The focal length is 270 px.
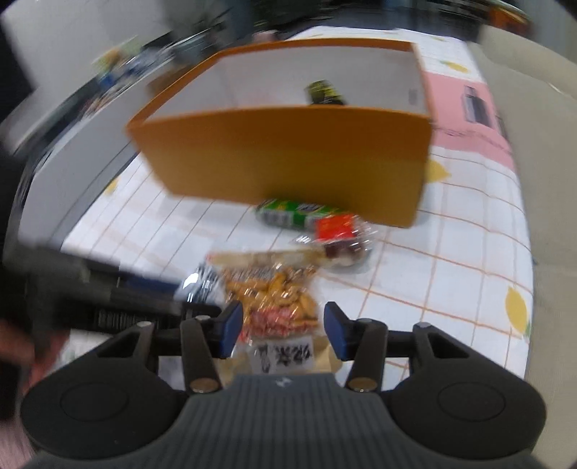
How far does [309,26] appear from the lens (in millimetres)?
2451

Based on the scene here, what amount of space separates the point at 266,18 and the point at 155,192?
312.3cm

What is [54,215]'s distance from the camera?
1.098m

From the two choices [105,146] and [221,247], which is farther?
[105,146]

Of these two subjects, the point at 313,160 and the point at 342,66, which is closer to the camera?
the point at 313,160

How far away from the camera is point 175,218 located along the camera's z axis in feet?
1.005

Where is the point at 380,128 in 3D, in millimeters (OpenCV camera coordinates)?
(64, -76, 160)

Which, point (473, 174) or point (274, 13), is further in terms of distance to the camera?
point (274, 13)

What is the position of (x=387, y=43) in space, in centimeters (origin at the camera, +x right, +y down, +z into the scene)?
(13.1, -25.4, 25.6)

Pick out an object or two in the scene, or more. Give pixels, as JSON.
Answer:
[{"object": "peanut bag", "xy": [276, 299]}]

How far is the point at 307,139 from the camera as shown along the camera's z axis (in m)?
0.189

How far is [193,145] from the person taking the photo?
233 mm

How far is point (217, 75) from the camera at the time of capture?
36.0 centimetres

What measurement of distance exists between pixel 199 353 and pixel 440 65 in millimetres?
697

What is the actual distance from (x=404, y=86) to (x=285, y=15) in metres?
3.053

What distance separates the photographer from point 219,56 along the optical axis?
0.343m

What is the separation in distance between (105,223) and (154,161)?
14.6cm

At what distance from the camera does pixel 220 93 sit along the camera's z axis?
379 mm
